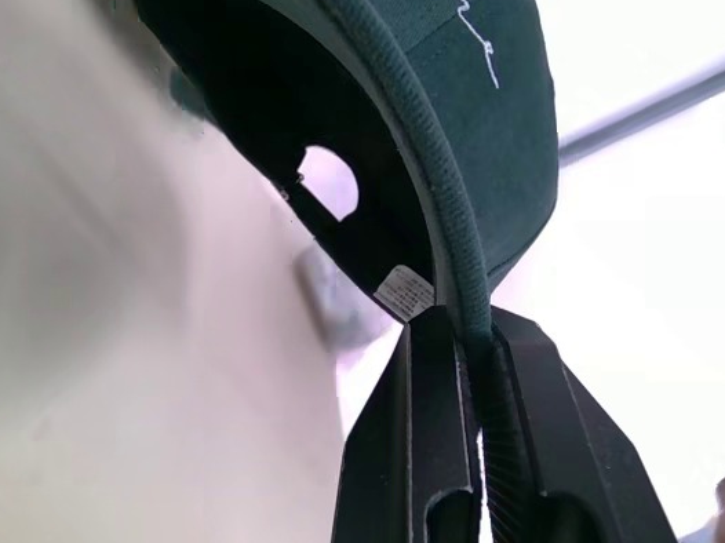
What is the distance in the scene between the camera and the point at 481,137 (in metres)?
0.12

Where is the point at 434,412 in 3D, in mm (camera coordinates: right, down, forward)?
(9, 17, 66)

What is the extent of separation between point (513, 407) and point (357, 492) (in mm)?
22

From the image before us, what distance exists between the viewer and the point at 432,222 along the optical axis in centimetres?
8.0

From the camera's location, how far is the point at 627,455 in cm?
6.3

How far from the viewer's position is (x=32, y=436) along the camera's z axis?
0.654ft

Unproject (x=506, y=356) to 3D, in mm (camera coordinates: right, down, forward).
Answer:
(20, 12, 74)

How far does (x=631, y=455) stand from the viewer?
6.4 centimetres

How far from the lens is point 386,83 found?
0.07 m

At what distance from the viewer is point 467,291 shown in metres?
0.08

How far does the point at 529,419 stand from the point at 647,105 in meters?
0.94

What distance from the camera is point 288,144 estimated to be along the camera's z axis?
0.22 m

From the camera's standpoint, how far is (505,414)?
0.07 metres

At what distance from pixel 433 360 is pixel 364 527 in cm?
2.6

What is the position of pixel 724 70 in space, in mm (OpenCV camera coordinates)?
(556, -309, 824)
